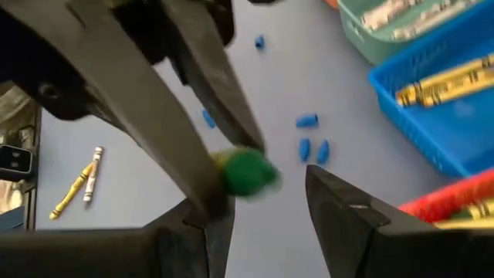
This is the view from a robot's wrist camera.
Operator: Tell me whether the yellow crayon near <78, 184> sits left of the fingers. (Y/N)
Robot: Y
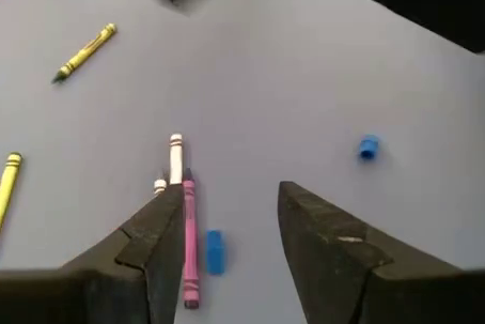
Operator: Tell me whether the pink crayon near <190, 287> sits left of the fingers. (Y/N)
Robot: Y
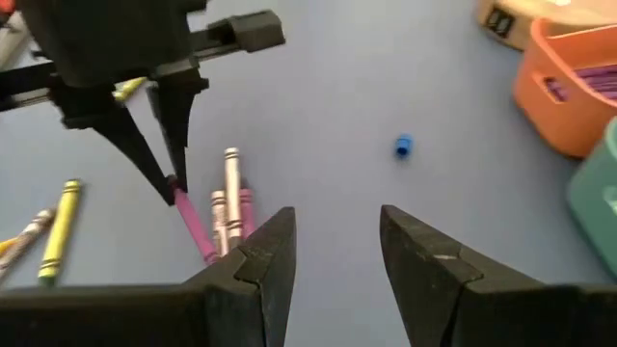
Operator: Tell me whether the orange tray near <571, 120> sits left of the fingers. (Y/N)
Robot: N
